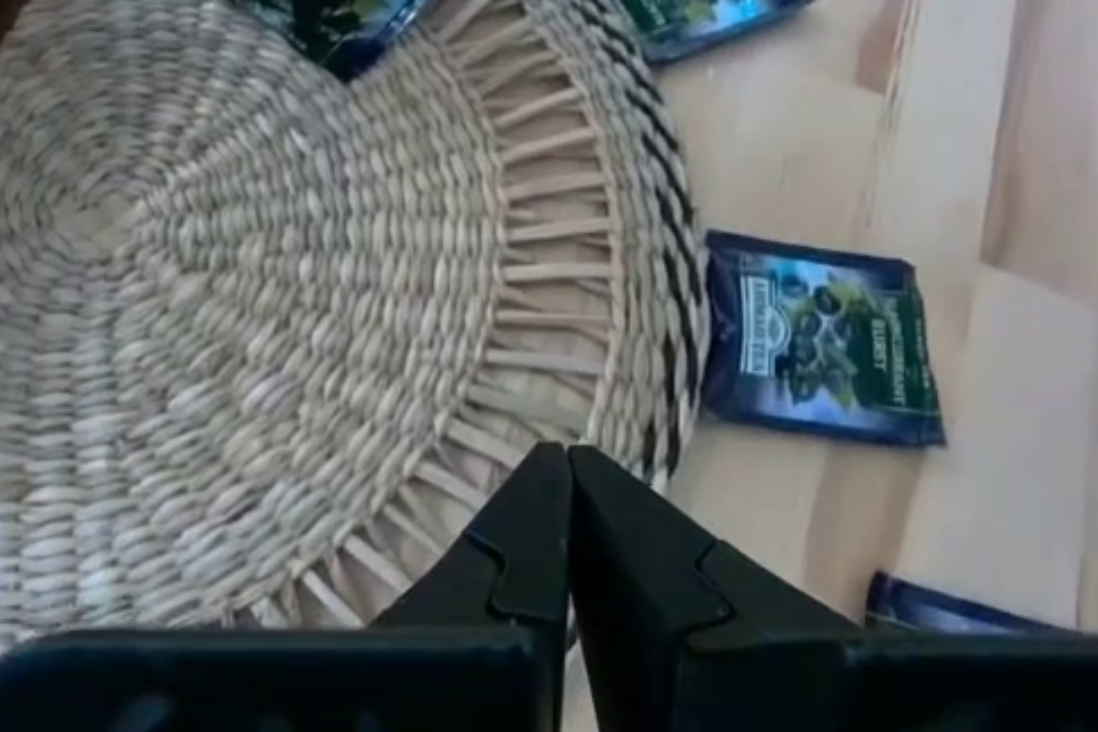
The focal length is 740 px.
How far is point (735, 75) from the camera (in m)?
0.27
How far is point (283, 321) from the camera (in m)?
0.22
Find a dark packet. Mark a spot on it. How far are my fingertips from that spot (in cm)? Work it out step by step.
Where the fingertips would meet: pixel (576, 486), depth ≈ 11.0 cm
Dark packet: pixel (816, 369), depth ≈ 23.0 cm
Forward = object depth - fingertip depth = 23.0 - 11.0 = 12.0 cm
Right of the fingertips ≈ 8.7 cm
Down from the fingertips ≈ -1.6 cm
Straight-line distance = √(forward² + right² + down²) = √(12.0² + 8.7² + (-1.6)²) = 14.9 cm
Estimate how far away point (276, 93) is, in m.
0.25
